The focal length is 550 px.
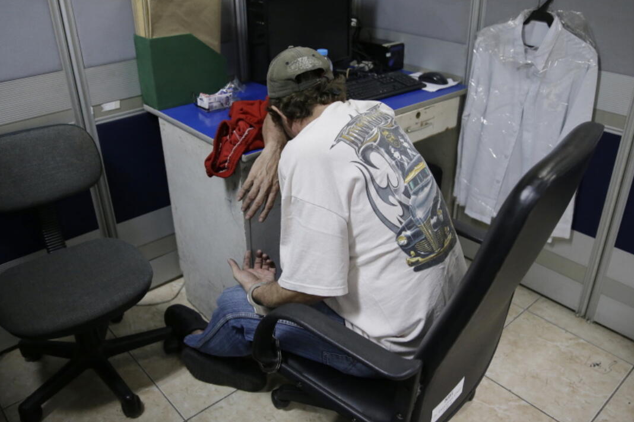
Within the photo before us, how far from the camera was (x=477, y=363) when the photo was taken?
1.27m

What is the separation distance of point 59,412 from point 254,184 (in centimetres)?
101

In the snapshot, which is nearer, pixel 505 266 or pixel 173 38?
pixel 505 266

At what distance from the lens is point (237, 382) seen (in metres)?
1.87

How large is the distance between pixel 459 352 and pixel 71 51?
1.57m

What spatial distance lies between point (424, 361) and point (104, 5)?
5.14ft

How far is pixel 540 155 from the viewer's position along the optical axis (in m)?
2.07

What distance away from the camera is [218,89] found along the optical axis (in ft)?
6.92

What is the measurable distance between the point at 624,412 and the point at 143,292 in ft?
5.30

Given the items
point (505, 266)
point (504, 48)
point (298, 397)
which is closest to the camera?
point (505, 266)

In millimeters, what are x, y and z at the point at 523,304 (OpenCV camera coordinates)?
(870, 393, 2313)

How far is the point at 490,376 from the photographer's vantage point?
195cm

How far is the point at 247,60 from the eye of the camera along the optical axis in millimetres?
2302

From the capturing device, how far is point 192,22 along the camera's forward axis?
1939 millimetres

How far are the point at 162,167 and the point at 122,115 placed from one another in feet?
0.90

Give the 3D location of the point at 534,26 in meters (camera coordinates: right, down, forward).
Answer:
(0.79, -0.67, 2.00)

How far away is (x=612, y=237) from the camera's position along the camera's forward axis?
203cm

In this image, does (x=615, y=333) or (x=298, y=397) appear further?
(x=615, y=333)

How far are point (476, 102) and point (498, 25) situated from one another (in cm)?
30

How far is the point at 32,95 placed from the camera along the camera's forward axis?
71.9 inches

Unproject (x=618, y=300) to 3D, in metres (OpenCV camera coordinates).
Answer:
(1.15, 0.34, 2.10)

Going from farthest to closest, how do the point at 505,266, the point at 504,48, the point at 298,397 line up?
the point at 504,48
the point at 298,397
the point at 505,266
